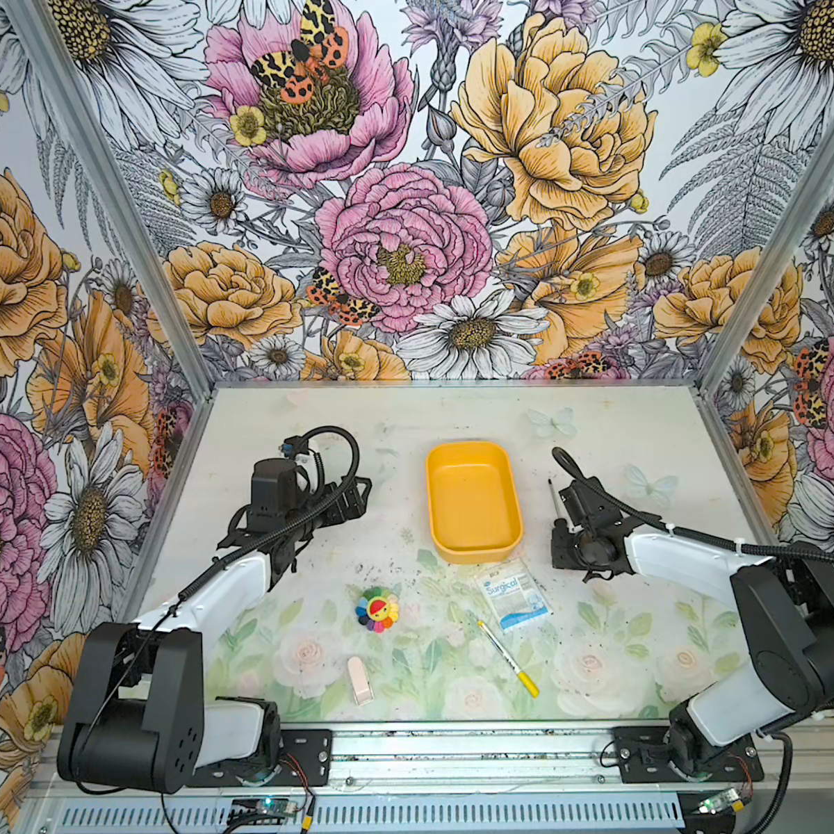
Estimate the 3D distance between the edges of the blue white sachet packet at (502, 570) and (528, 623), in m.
0.098
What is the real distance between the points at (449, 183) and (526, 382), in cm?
52.4
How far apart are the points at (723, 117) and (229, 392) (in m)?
1.110
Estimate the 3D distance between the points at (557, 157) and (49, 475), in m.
0.943
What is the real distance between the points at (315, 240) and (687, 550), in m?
0.822
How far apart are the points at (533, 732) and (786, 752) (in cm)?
32.9
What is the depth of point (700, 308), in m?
1.125
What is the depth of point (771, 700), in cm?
52.0
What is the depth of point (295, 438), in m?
0.813
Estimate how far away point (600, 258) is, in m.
1.033
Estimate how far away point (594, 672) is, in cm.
83.5
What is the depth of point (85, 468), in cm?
85.7
